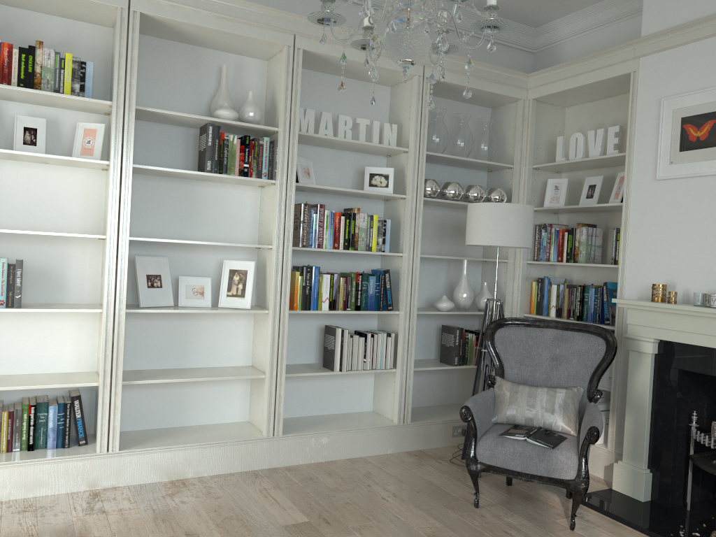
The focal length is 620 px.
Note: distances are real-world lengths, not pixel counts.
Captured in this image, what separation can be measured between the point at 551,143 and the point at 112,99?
3.22 m

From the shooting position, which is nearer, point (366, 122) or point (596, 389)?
point (596, 389)

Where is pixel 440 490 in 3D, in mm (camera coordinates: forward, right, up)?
(3664, 490, -1312)

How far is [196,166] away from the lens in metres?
3.96

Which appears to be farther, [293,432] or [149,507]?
[293,432]

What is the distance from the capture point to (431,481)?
3808 mm

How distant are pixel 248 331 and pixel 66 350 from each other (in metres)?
1.11

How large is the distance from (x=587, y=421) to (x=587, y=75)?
239 cm

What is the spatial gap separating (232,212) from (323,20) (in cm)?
228

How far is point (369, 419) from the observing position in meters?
4.43

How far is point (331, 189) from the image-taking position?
13.4 ft

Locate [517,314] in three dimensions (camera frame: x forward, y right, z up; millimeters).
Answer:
(4772, 1230, -358)

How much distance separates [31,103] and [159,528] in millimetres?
2404

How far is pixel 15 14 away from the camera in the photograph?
345 cm

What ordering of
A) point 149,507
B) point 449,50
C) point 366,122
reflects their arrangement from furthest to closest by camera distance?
point 366,122, point 149,507, point 449,50

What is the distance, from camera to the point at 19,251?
351 centimetres

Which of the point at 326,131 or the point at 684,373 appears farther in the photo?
the point at 326,131

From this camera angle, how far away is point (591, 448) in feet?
13.5

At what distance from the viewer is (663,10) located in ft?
12.4

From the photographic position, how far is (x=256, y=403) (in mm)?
4078

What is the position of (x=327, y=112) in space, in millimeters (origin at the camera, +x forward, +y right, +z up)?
(4148, -203, 1041)

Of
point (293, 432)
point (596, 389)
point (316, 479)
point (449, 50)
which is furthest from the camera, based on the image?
point (293, 432)

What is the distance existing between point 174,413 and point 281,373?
745 millimetres
